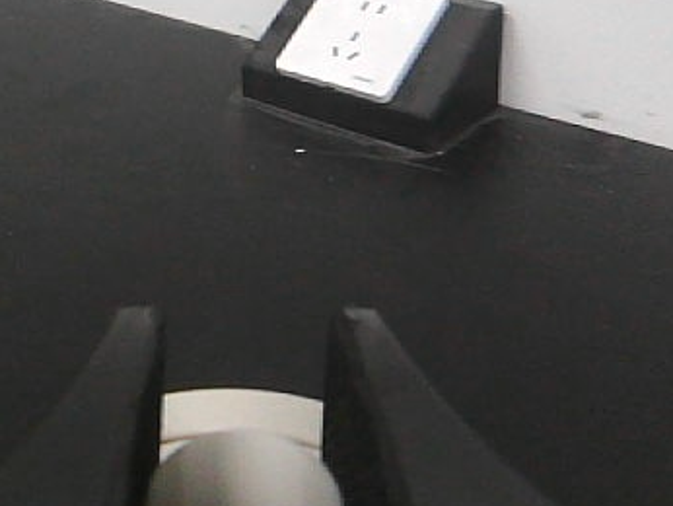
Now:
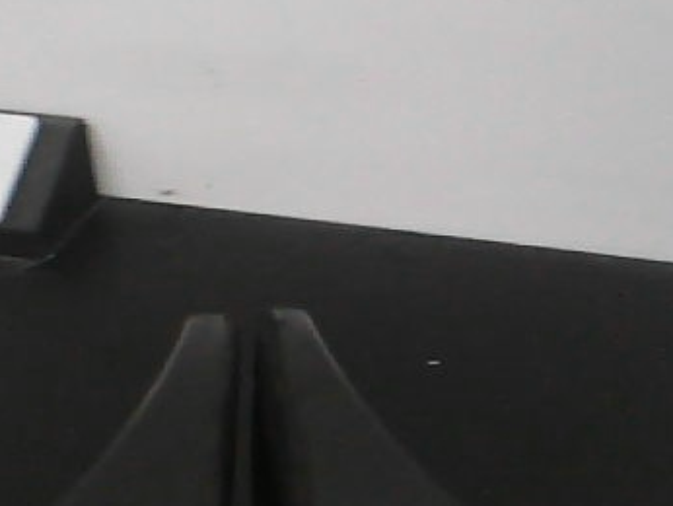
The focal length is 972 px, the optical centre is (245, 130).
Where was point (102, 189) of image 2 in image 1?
[504, 97]
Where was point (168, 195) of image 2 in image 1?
[590, 118]
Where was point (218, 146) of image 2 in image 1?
out of view
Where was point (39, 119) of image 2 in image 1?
out of view
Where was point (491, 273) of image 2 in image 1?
out of view
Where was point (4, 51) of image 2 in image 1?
out of view
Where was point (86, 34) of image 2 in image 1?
out of view
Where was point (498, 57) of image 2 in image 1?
out of view
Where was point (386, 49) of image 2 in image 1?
out of view
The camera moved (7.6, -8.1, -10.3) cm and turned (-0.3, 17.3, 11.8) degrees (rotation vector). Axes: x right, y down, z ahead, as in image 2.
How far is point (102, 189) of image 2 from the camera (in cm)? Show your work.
Same point in image 1: (504, 97)
Lens distortion: small
Without the rotation = (504, 97) rotated by (0.3, -17.3, -11.8) degrees = (194, 72)
Shift in y = 72 - 189 = -117 px
Pixels from centre = 72 - 130 = -58 px
Depth = (focal length * move down - pixels from centre * move ahead) / shift = (972 * (-8.1) - (-58) * (-10.3)) / (-117) = (-7873.2 - 597.4) / (-117) = -8470.6 / (-117) = 72.4 cm
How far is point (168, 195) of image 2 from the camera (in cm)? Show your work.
Same point in image 1: (590, 118)
Lens distortion: small
Without the rotation = (590, 118) rotated by (0.3, -17.3, -11.8) degrees = (275, 77)
Shift in y = 77 - 195 = -118 px
Pixels from centre = 77 - 130 = -53 px
Depth = (focal length * move down - pixels from centre * move ahead) / shift = (972 * (-8.1) - (-53) * (-10.3)) / (-118) = (-7873.2 - 545.9) / (-118) = -8419.1 / (-118) = 71.3 cm
